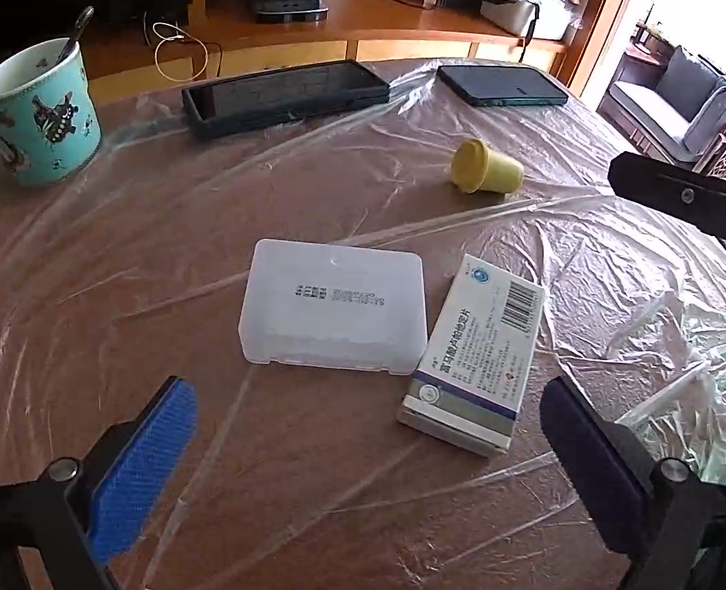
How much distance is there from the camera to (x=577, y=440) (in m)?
0.08

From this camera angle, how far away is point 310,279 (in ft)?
0.60

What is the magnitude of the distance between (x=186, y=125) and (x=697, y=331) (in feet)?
1.32

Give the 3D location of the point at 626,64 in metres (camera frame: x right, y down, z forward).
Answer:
(1.506, -1.282, 1.745)

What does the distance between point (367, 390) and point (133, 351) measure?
0.365 feet

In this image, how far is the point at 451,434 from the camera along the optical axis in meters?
0.16

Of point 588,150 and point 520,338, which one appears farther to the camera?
point 588,150

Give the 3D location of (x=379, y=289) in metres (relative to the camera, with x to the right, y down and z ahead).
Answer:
(0.007, -0.002, 0.184)

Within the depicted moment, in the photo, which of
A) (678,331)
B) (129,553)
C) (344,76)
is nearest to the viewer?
(129,553)

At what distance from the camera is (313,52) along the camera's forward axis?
107.6 centimetres

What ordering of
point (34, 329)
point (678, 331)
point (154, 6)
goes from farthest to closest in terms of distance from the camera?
point (154, 6) > point (678, 331) > point (34, 329)

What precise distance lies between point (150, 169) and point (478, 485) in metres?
0.26

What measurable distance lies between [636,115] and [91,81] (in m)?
2.40

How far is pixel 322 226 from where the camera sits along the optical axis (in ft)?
0.76

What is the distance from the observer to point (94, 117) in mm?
236

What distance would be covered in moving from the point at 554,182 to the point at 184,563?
33.4cm

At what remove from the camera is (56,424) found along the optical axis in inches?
5.74

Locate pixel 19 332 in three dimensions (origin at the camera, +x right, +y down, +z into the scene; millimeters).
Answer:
(-182, 23, 165)

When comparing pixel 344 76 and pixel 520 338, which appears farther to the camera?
pixel 344 76

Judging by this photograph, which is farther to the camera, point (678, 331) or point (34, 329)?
point (678, 331)

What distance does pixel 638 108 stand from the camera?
5.558 feet

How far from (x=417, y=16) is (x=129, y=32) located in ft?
3.16

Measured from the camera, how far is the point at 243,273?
0.680ft
